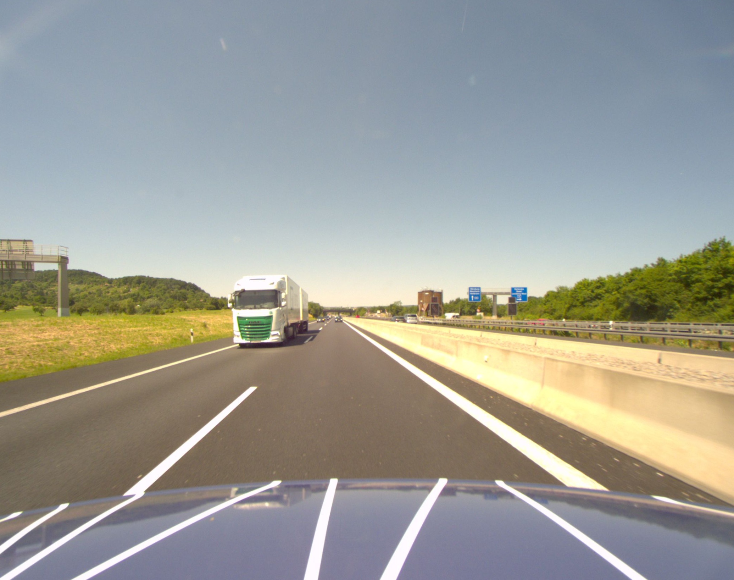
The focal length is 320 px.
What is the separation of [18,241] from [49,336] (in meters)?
24.4

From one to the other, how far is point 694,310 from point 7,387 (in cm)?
6842

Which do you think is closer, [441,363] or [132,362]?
[441,363]

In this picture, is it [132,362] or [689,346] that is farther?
[689,346]

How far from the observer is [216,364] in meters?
10.9

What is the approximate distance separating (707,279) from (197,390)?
64367 millimetres

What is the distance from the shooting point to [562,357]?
7858mm

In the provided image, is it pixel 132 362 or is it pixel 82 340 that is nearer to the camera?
pixel 132 362

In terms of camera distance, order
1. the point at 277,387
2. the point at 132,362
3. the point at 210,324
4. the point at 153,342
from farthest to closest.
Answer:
the point at 210,324 > the point at 153,342 > the point at 132,362 > the point at 277,387

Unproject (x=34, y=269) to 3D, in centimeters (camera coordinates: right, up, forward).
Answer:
(-3416, 216, 2985)

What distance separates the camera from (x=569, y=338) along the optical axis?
24.9m

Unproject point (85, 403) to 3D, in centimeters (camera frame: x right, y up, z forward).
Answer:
(-583, -233, 590)

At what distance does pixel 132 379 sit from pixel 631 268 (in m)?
78.5

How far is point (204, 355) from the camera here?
13.8 m

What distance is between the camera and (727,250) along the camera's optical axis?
48772mm

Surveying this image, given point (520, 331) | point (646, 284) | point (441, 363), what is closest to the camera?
point (441, 363)

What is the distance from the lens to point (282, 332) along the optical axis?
1640 cm

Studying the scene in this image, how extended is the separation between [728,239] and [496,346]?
63218mm

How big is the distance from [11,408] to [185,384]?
3218mm

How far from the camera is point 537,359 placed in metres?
7.47

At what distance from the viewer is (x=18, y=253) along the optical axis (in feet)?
97.3

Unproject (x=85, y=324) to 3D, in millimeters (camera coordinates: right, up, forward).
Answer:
(-19806, -2375, 20461)

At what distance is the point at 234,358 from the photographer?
12568 millimetres
